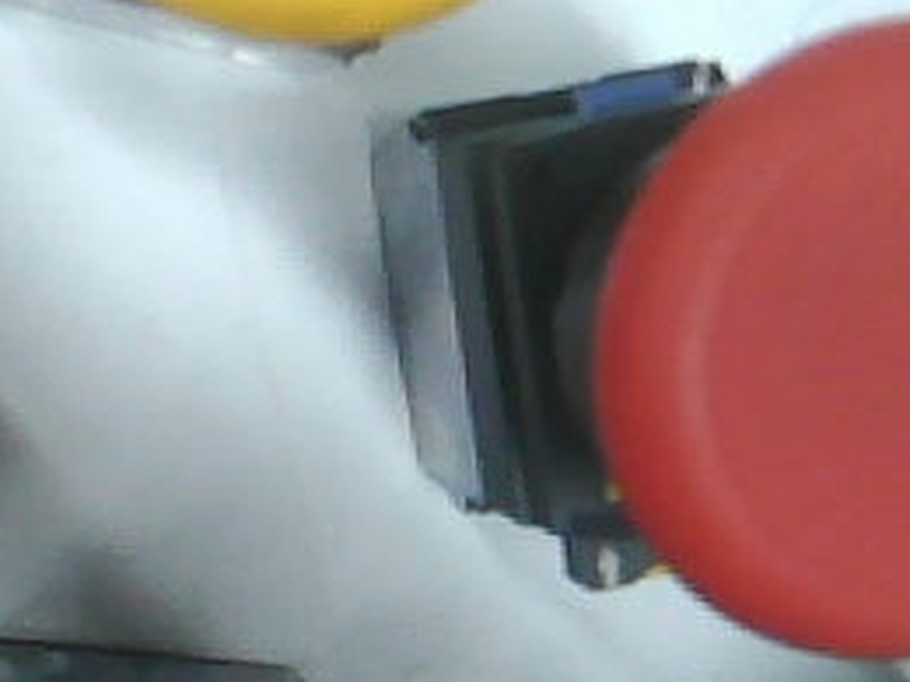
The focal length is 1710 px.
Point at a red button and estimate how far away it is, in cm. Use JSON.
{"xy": [904, 320], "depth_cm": 10.0}
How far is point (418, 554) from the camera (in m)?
0.178
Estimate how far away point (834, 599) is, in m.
0.104
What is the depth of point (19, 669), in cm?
16.2
